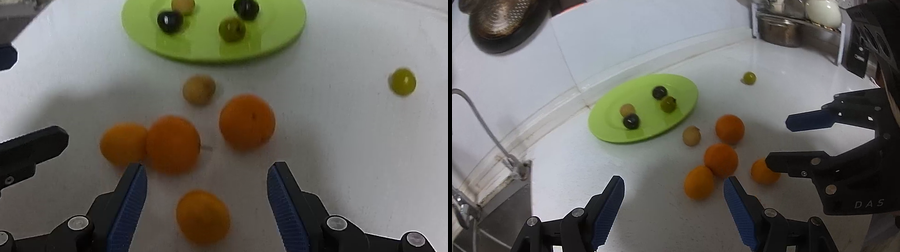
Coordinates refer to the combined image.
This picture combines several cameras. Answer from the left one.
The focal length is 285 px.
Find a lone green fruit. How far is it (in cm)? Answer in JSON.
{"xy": [403, 82], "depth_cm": 23.3}
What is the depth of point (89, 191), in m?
0.188
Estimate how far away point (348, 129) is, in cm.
22.0
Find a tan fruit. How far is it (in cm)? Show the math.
Position in the image: (197, 89)
Edges: (182, 90), (216, 90)
Apparent size = 216 - 182 = 34 px
True size ~ 2.8 cm
Depth = focal length * true size / apparent size = 285 * 2.8 / 34 = 23.5 cm
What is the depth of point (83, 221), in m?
0.075
